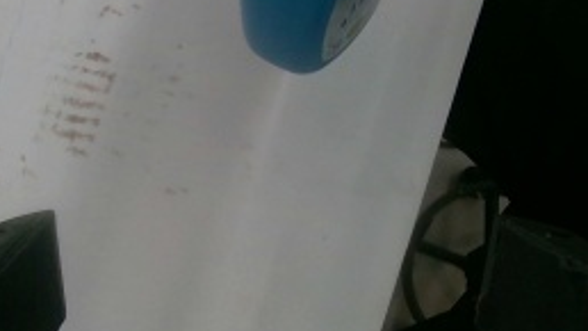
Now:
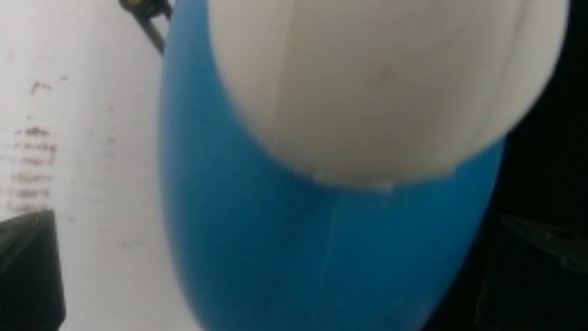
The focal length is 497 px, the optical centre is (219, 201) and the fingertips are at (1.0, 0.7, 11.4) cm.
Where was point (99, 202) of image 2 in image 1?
[150, 140]
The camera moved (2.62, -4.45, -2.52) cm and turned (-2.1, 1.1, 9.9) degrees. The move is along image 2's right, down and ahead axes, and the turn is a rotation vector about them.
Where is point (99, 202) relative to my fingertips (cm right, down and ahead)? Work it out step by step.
Match in image 1: (150, 140)
Lens distortion: small
Corrected for the turn = (150, 140) rotated by (2.1, -1.1, -9.9) degrees = (129, 135)
Shift in y = 135 - 202 = -67 px
Pixels from centre = 135 - 201 = -66 px
Depth = (focal length * move down - pixels from centre * move ahead) / shift = (497 * (-4.45) - (-66) * (-2.52)) / (-67) = (-2211.65 - 166.32) / (-67) = -2377.97 / (-67) = 35.5 cm
Right of the camera = (x - centre x) * depth / focal length = (99 - 219) * 35.5 / 497 = -8.6 cm
Down from the camera = (y - centre y) * depth / focal length = (202 - 201) * 35.5 / 497 = 0.1 cm
Offset = (right, down, depth) - fingertips = (-8.6, 0.1, 35.5) - (1.0, 0.7, 11.4) = (-9.6, -0.6, 24.1) cm
Between the fingers? no
